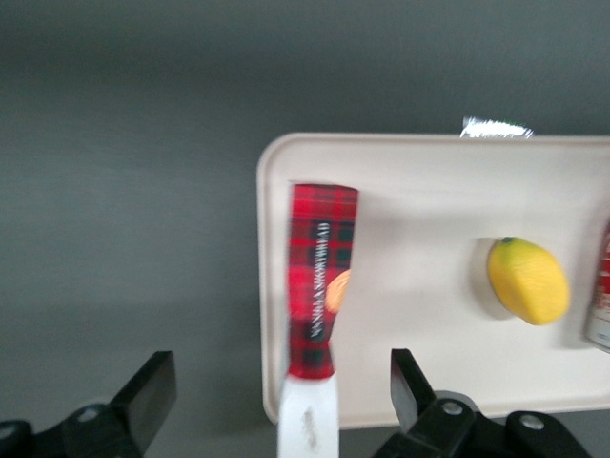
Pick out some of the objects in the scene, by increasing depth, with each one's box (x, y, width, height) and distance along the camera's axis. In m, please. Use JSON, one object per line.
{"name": "red plaid spatula", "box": [277, 184, 81, 274], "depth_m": 0.225}
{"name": "yellow lemon", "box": [487, 238, 83, 86], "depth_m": 0.310}
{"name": "white tray", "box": [257, 135, 353, 293], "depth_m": 0.340}

